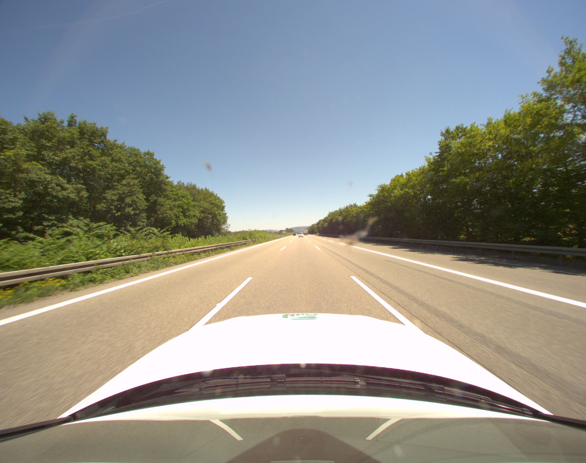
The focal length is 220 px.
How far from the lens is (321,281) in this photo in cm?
675

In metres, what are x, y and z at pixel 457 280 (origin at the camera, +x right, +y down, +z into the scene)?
(4.77, 1.48, 6.52)

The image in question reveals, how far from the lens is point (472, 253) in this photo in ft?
45.2

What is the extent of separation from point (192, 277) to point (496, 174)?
1792 centimetres

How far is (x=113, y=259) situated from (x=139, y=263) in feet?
3.75

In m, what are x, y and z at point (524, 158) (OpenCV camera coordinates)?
(13.23, -4.09, 12.74)

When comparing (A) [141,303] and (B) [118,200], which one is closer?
(A) [141,303]

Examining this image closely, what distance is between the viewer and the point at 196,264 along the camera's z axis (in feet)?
36.4

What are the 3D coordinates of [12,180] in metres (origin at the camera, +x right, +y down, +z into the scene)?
(-33.33, -5.70, 25.68)

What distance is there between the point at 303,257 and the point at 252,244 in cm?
1756

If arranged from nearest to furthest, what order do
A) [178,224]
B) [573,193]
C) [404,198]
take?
[573,193] → [404,198] → [178,224]

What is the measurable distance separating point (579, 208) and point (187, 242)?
21829 millimetres

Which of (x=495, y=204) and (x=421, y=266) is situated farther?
(x=495, y=204)

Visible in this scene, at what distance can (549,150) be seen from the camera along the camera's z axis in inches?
378

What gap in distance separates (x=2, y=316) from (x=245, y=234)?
78.5 feet

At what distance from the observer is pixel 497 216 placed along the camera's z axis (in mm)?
15095

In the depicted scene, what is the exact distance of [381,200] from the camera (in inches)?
1239

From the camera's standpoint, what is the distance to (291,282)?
6.69 meters

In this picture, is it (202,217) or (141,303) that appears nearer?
(141,303)

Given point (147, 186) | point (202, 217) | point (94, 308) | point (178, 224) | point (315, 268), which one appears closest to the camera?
point (94, 308)

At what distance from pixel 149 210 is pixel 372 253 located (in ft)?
164

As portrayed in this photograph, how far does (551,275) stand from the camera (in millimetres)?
7040

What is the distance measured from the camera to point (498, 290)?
17.6 feet
